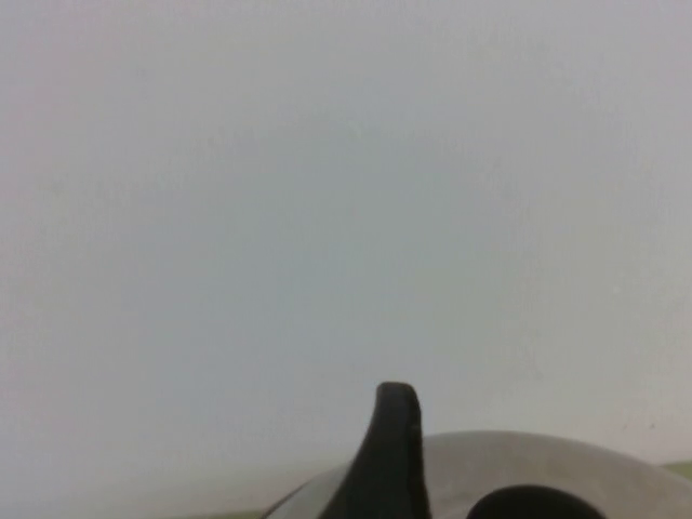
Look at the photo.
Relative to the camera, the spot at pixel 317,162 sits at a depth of 33.7 centimeters.
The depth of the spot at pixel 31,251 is 34.3 centimeters.
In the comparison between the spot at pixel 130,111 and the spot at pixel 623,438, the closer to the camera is the spot at pixel 130,111.
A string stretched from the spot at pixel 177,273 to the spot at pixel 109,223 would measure 4.3 centimeters.
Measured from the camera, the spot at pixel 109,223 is 34.0 centimeters away.
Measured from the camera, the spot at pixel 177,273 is 35.6 centimeters away.
